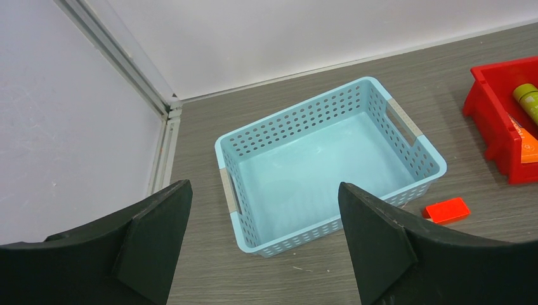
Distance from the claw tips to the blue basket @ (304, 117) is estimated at 36.2 centimetres.
